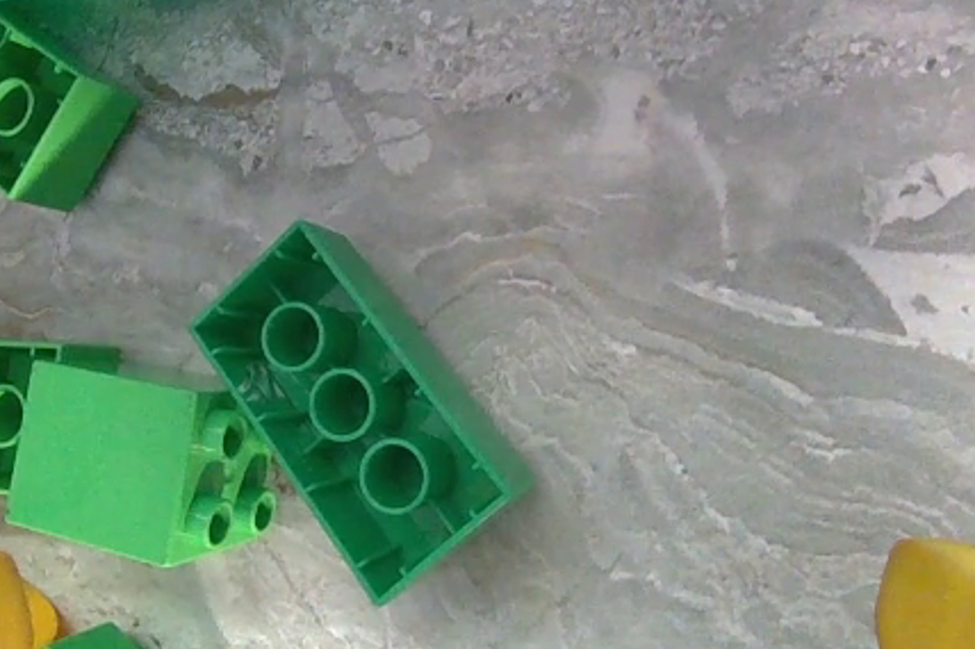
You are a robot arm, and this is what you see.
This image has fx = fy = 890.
> Using column numbers that increase to the right, is the column of the green brick @ (35,121) the bigger number compared with the green lego @ (399,458)?
no
> Viewed upside down, would the green brick @ (35,121) look higher in the photo than the green lego @ (399,458)?
no
> If my eyes are on the green brick @ (35,121) and I'm where the camera is, should I glance left or right to spot the green lego @ (399,458)?
right
> Panning which way, right or left, would bring the small green block @ (146,470) through the centre of the view before it exits?
left
> If the gripper ignored the item closer to the image's top edge, which of the small green block @ (146,470) or the green brick @ (35,121) would it pick?
the small green block
> Suppose a camera move to centre the small green block @ (146,470) is too small. Which side of centre will the small green block @ (146,470) still be on, right or left?
left
